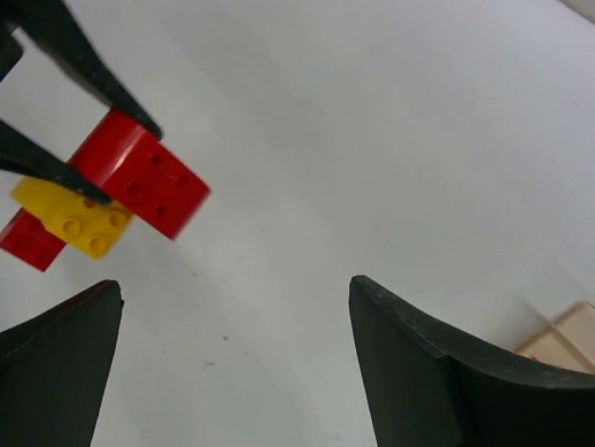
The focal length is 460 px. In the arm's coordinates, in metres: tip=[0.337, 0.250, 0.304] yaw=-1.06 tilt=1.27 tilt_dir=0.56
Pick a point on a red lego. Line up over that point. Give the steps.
Red lego: at (24, 238)
Going straight down, the gripper lands at: (296, 369)
Offset right in the picture ≈ -0.138 m
Offset up in the picture ≈ 0.057 m
Picture right, in the arm's axes = (cos(yaw), sin(yaw)) = (cos(-1.06), sin(-1.06)) = (0.489, -0.872)
Picture up, in the arm's axes = (-sin(yaw), cos(yaw)) = (0.872, 0.489)
Move = offset right × picture right + offset up × picture up = -0.138 × (0.489, -0.872) + 0.057 × (0.872, 0.489) = (-0.018, 0.148) m
New position = tip + move = (0.337, 0.250) + (-0.018, 0.148) = (0.319, 0.398) m
Length of the move = √((-0.018)² + 0.148²) = 0.149 m
Lined up to begin with (within 0.02 m)? 0.149 ≥ 0.02, so no
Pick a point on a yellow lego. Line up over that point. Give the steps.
Yellow lego: at (89, 225)
Going straight down, the gripper lands at: (296, 369)
Offset right in the picture ≈ -0.083 m
Offset up in the picture ≈ 0.050 m
Picture right, in the arm's axes = (cos(yaw), sin(yaw)) = (cos(-1.06), sin(-1.06)) = (0.489, -0.872)
Picture up, in the arm's axes = (-sin(yaw), cos(yaw)) = (0.872, 0.489)
Move = offset right × picture right + offset up × picture up = -0.083 × (0.489, -0.872) + 0.050 × (0.872, 0.489) = (0.003, 0.097) m
New position = tip + move = (0.337, 0.250) + (0.003, 0.097) = (0.340, 0.347) m
Length of the move = √(0.003² + 0.097²) = 0.097 m
Lined up to begin with (within 0.02 m)? 0.097 ≥ 0.02, so no
